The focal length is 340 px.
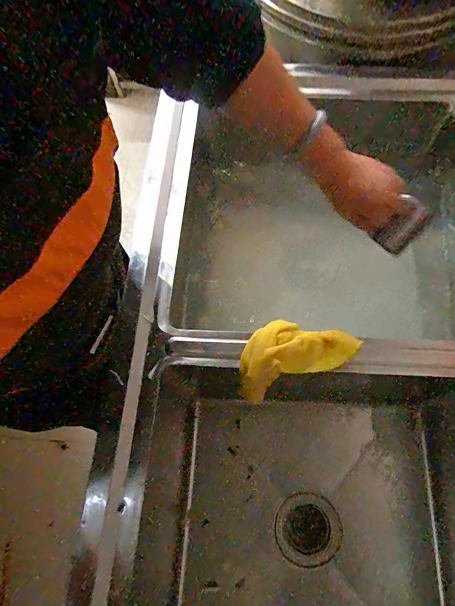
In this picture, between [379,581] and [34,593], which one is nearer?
[34,593]

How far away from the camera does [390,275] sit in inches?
25.49

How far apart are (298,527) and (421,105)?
781mm

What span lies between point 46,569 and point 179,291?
1.315 ft

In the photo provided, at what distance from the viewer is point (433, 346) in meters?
0.438

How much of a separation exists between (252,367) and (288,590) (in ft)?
1.344

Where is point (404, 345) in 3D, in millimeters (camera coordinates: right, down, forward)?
(242, 58, 447)

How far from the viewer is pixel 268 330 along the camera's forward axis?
45.8 centimetres

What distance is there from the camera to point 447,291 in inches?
22.60

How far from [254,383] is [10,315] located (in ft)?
0.983

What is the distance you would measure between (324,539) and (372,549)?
83 millimetres

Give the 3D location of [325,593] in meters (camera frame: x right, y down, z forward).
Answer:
(0.163, 0.486, 0.515)

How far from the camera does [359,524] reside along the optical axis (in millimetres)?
555

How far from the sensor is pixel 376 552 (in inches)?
20.88

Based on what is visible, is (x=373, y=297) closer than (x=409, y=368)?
No

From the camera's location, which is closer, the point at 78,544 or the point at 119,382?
the point at 78,544

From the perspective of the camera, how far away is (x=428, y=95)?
0.639 metres

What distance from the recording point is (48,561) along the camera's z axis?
32.8 cm

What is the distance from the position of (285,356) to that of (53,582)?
333mm

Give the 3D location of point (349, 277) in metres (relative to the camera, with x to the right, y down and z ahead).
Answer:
(0.248, -0.049, 0.683)

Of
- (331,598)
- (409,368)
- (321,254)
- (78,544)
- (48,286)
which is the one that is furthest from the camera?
(321,254)

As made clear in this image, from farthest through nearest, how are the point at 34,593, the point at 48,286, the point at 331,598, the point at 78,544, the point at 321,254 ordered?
the point at 321,254 > the point at 331,598 > the point at 78,544 > the point at 34,593 > the point at 48,286

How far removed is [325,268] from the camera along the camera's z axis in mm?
697
